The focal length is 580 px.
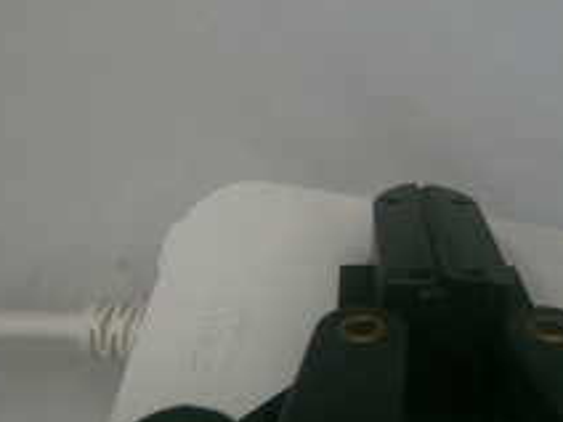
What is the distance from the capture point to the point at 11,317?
127 millimetres

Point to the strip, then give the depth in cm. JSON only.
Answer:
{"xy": [285, 282], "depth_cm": 11.1}

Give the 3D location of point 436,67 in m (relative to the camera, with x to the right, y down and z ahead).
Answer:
(0.045, -0.042, 0.162)

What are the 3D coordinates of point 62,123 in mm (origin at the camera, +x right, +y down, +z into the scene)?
(-61, -25, 171)

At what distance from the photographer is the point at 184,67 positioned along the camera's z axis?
174 mm

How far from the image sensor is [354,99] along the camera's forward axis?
161 mm

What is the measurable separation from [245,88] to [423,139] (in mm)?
53

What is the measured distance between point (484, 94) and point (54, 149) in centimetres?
12.1

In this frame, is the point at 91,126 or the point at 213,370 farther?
the point at 91,126

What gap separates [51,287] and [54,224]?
0.017 meters

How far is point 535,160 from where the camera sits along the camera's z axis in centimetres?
14.7

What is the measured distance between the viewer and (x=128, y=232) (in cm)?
15.5

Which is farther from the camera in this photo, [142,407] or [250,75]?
[250,75]

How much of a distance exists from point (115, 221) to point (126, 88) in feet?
0.136

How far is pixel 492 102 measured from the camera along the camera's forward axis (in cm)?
15.5

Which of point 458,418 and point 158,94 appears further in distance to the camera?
point 158,94

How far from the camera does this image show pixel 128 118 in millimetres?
169

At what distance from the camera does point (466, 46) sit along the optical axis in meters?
0.164
